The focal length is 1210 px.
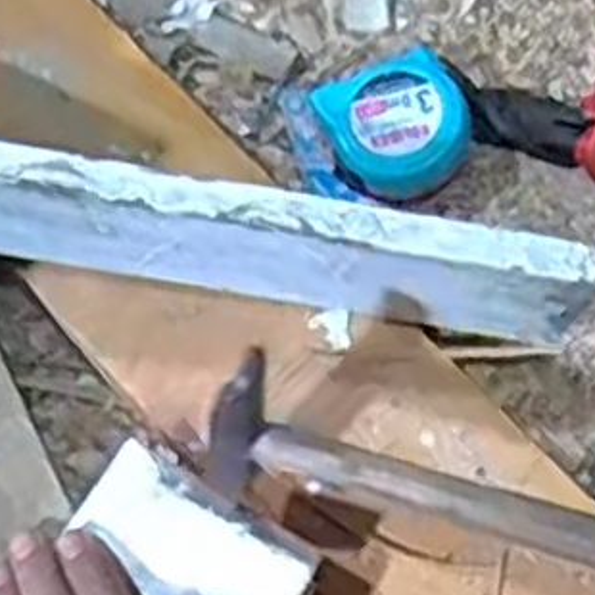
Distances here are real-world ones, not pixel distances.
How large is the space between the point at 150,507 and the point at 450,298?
0.13m

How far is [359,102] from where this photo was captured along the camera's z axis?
1.664 feet

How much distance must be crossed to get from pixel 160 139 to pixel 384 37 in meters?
0.12

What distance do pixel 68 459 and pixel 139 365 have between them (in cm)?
5.2

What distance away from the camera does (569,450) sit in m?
0.48

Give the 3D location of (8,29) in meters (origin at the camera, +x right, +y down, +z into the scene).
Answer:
(-0.122, -0.113, 0.526)

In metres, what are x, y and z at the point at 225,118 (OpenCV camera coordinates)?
(-0.031, -0.079, 0.541)

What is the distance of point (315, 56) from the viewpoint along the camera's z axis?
552 mm

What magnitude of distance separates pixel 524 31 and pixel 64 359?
9.90 inches

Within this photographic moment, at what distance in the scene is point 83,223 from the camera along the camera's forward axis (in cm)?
41.7

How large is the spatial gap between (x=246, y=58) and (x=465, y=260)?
197 mm

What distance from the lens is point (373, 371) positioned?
0.47 m

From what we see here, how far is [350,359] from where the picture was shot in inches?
18.41

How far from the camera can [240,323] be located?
1.559ft

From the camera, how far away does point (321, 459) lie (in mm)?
393

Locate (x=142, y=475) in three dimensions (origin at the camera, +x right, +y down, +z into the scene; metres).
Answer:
(-0.057, 0.065, 0.446)

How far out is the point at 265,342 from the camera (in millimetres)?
473

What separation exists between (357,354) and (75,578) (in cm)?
13.5
